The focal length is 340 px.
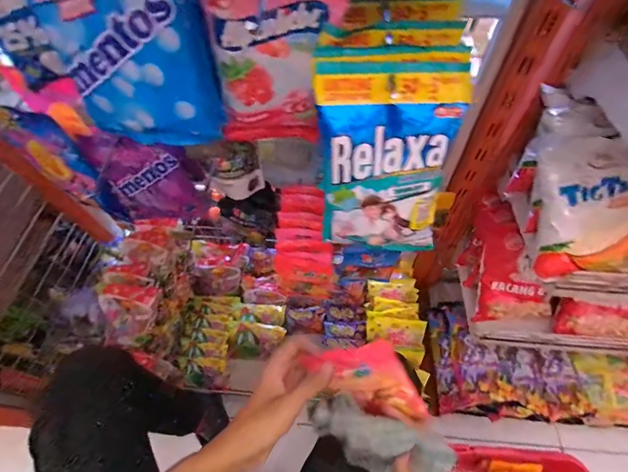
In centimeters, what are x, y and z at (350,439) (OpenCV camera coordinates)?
(3.5, 19.9, 32.1)

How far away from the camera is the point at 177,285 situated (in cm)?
82.4

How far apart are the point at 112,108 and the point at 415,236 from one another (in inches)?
13.38

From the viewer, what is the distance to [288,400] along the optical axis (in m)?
0.318

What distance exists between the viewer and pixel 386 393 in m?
0.345

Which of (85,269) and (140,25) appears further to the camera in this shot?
(85,269)

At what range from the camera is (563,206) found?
0.402 m

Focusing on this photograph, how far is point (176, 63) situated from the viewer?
1.050 feet

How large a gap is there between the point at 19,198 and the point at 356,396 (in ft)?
2.623

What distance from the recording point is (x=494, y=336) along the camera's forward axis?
62.9 centimetres

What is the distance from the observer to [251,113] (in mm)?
390

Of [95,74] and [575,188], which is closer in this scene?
[95,74]

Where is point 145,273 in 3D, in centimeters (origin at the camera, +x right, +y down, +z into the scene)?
(-38.7, 8.9, 77.6)

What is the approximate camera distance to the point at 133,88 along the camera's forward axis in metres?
0.330

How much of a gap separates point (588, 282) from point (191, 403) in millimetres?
793

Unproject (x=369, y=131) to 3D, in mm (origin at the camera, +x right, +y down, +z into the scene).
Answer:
(52, -96, 315)

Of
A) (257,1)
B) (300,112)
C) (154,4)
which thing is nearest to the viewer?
(154,4)

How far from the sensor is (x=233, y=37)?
32.9 cm

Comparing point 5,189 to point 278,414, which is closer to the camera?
point 278,414

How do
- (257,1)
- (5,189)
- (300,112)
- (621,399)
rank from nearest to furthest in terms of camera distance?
(257,1)
(300,112)
(5,189)
(621,399)

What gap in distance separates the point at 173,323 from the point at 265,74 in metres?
0.663

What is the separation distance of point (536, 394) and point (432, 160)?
0.712 metres

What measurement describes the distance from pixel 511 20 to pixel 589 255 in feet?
0.965
